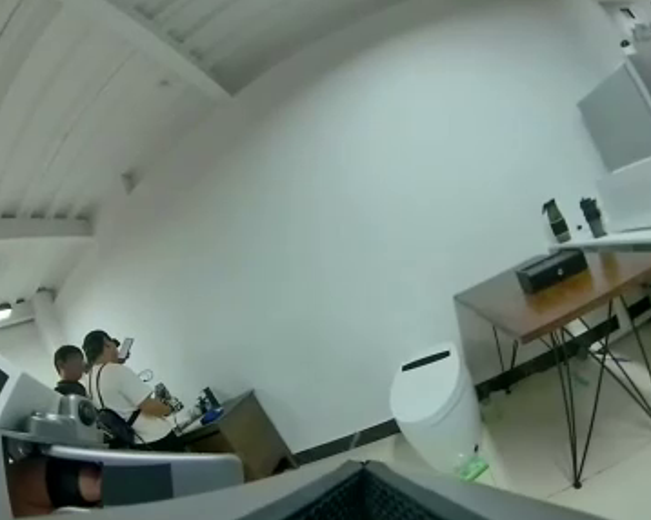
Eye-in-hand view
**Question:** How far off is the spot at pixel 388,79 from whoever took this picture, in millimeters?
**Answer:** I'd say 1662 millimeters.

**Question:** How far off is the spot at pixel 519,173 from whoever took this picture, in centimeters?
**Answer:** It's roughly 143.2 centimeters from the lens.

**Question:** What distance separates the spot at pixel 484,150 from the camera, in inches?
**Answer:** Its depth is about 58.8 inches.

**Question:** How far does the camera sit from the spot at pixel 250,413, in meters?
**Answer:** I'd say 1.732 meters.

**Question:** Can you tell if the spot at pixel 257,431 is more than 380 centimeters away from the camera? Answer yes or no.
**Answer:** No

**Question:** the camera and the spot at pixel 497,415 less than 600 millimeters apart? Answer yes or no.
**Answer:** No

